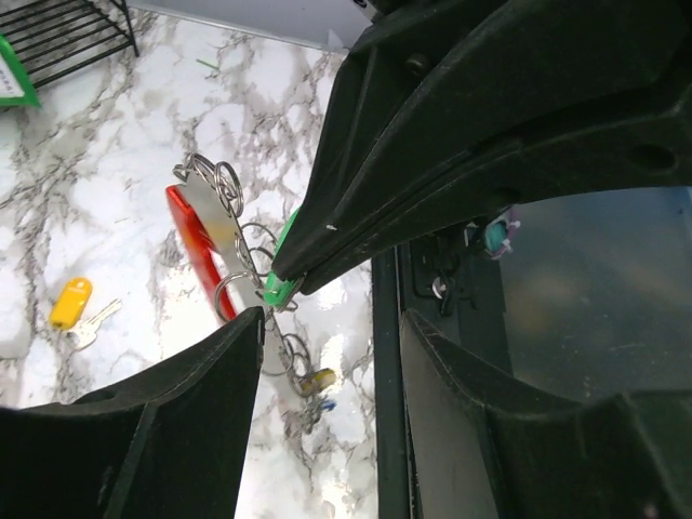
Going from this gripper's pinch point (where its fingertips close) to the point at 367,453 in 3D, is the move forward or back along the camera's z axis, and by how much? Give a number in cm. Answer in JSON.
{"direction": "forward", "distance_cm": 24.2}

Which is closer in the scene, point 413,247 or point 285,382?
point 285,382

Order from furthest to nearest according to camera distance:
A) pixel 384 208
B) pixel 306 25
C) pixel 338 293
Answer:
1. pixel 306 25
2. pixel 338 293
3. pixel 384 208

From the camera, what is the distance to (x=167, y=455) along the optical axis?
71 millimetres

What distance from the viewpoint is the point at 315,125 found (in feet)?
1.704

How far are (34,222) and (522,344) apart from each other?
1.687 ft

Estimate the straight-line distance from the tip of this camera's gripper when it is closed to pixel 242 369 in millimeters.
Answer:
40

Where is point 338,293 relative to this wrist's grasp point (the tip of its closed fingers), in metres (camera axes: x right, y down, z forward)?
(-0.004, 0.011, 0.295)

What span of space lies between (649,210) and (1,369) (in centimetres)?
80.4

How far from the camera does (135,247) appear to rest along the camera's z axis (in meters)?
0.404

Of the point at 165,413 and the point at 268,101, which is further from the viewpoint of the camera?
the point at 268,101

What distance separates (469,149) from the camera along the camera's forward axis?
0.095m

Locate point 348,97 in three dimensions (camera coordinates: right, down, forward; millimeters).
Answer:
(0, -56, 142)

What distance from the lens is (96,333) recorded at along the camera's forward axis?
1.200ft

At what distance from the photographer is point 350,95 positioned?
142mm

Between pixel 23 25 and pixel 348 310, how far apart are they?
0.470m

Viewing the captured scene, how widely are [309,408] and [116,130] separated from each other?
350mm

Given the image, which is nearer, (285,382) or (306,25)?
(285,382)

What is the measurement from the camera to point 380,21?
12.7cm

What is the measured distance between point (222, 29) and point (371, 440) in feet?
1.707

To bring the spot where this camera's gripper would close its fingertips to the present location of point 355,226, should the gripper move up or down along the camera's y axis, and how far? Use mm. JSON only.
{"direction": "up", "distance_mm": 29}

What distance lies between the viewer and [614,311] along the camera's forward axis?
0.536 metres

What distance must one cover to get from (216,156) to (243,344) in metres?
0.391

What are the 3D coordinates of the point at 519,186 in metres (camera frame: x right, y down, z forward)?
(0.040, -0.018, 0.099)

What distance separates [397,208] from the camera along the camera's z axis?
114 millimetres

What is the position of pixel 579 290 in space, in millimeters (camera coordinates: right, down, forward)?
(291, 33, 533)

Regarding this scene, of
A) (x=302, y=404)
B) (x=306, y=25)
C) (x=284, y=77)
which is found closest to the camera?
(x=302, y=404)
